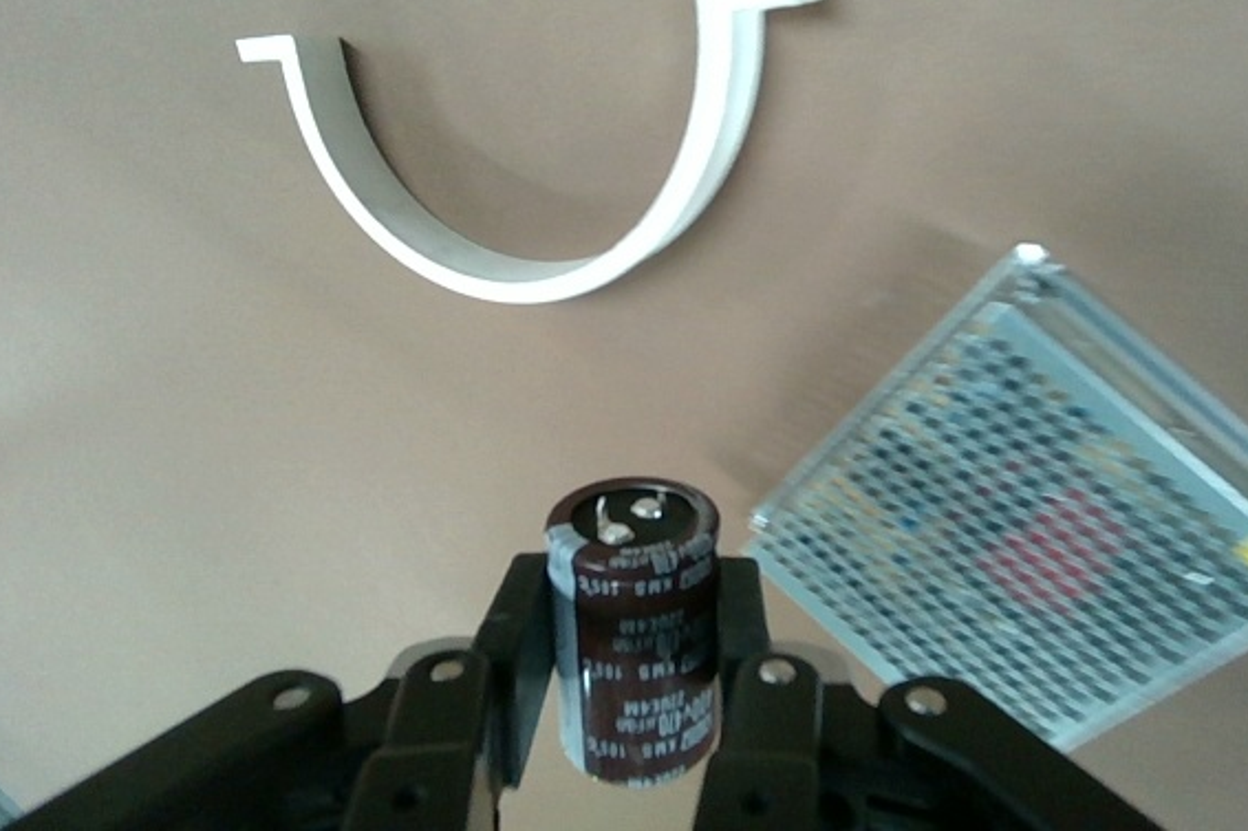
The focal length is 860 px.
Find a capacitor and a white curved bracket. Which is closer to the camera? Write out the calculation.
Capacitor: at (631, 543), depth ~ 14.9 cm
White curved bracket: at (342, 148), depth ~ 29.4 cm
Comparison: 14.9 < 29.4
Closer to the camera: capacitor
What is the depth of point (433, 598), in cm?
37.5
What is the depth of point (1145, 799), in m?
0.269
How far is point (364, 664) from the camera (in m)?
0.412
